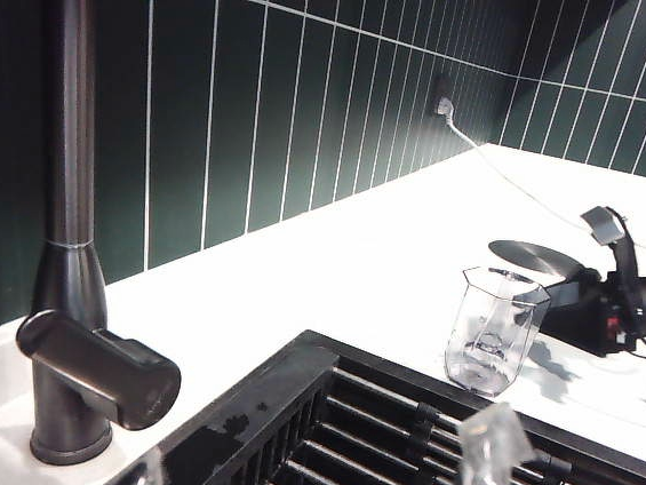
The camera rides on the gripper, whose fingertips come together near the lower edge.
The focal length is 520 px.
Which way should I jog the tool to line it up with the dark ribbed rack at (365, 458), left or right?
Right.
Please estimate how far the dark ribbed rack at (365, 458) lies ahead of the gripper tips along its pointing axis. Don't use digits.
Twenty-seven centimetres.
